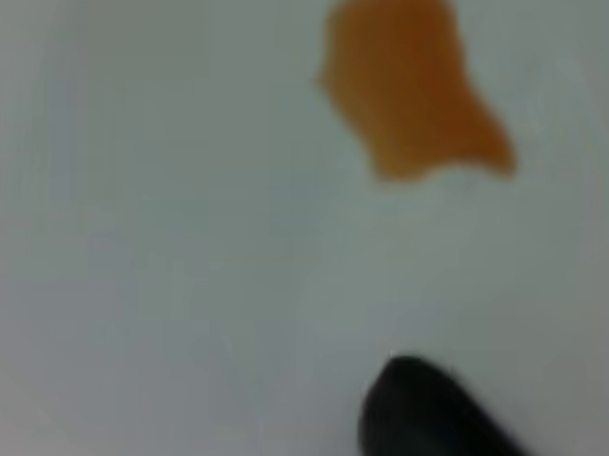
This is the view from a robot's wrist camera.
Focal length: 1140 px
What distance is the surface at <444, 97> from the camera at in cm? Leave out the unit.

26.8

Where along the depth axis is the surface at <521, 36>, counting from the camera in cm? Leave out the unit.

27.6

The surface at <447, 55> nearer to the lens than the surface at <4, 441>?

nope

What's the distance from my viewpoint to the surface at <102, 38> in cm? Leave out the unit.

26.8

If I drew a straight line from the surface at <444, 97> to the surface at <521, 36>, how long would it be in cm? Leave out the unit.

2.7

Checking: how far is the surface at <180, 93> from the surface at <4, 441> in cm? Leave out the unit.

8.6

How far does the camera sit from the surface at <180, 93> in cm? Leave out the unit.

26.4

